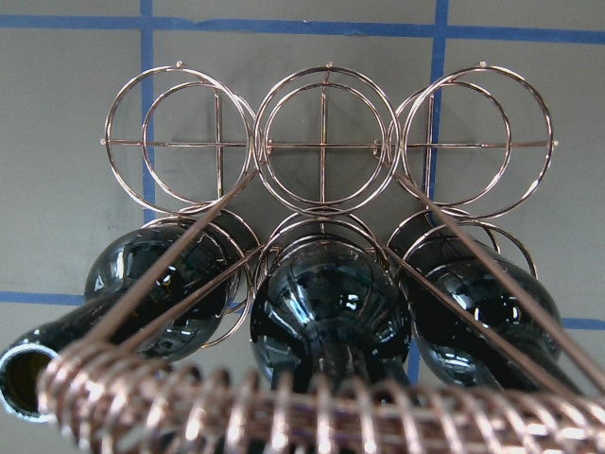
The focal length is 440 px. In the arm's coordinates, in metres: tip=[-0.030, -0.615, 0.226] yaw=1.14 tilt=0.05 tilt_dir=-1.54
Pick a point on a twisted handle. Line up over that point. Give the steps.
Twisted handle: at (285, 407)
Where the gripper would land: (330, 264)
Error right in the picture ≈ -0.015 m
Error up in the picture ≈ 0.020 m (measured in the arm's xy plane; from this camera angle, the point appears below the landing spot)
Picture right, in the arm's axes = (cos(yaw), sin(yaw)) = (cos(1.14), sin(1.14)) = (0.418, 0.909)
Picture up, in the arm's axes = (-sin(yaw), cos(yaw)) = (-0.909, 0.418)
Move = error right · picture right + error up · picture up = -0.015 · (0.418, 0.909) + 0.020 · (-0.909, 0.418) = (-0.024, -0.005) m
Goal = tip + move = (-0.030, -0.615) + (-0.024, -0.005) = (-0.054, -0.620) m
Length of the move = √((-0.024)² + (-0.005)²) = 0.025 m
Already lined up (within 0.02 m)? 0.025 ≥ 0.02, so no
